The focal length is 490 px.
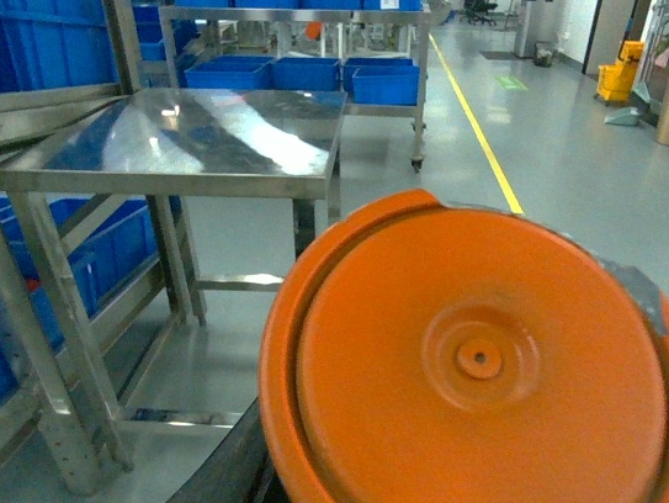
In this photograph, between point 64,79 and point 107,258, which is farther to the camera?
point 107,258

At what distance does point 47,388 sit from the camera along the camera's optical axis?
38.24 inches

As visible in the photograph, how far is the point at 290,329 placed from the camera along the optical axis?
68 millimetres

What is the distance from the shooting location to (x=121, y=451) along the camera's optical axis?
1.17 m

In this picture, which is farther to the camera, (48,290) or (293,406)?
(48,290)

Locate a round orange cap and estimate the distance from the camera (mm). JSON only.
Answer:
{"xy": [483, 376], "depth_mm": 69}

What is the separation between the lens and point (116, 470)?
1219mm

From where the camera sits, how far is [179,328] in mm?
1683

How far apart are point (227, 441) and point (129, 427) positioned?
118.5cm

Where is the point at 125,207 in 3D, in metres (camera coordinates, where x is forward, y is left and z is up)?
(1.612, 0.668, 0.139)

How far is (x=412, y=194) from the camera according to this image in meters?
0.07

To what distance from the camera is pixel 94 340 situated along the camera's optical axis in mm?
1020

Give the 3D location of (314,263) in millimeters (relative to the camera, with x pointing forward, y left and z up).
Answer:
(69, 3, -2)

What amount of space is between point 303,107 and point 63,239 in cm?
58.6

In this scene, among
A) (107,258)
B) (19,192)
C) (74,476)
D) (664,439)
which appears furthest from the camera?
(107,258)

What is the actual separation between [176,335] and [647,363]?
1.72 metres

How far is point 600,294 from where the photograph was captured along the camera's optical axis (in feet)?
0.22
